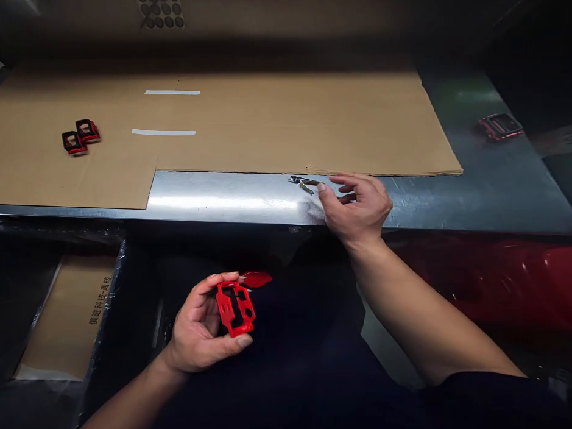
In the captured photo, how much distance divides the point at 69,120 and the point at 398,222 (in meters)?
0.681

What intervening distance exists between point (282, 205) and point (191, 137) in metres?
0.253

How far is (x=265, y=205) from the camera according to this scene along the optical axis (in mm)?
335

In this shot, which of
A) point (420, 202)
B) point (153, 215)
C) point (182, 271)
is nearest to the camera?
point (153, 215)

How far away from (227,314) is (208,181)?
0.264 meters

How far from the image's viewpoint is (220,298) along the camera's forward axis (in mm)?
197

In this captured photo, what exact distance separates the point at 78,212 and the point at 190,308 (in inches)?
11.50

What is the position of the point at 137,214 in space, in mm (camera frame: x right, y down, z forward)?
(-248, 0, 274)

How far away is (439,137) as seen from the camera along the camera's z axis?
47.6cm

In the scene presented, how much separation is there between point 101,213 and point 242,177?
26.4 centimetres

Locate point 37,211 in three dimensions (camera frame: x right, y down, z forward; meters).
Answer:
(-0.422, -0.006, 0.223)

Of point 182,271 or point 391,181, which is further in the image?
point 182,271

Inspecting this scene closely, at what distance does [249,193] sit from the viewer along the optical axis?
334 mm

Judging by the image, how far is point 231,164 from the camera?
1.122 feet

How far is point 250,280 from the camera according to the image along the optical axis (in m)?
0.551

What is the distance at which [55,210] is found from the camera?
23.2 cm

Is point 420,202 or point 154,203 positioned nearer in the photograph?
point 154,203

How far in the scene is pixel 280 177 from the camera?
1.172 feet

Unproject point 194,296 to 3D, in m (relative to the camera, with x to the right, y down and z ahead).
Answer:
(-0.100, 0.124, 0.199)

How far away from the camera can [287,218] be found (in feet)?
1.124

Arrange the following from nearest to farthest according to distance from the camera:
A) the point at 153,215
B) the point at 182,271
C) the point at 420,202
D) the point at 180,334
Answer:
the point at 180,334, the point at 153,215, the point at 420,202, the point at 182,271

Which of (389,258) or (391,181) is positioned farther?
(391,181)

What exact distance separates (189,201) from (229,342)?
252 mm
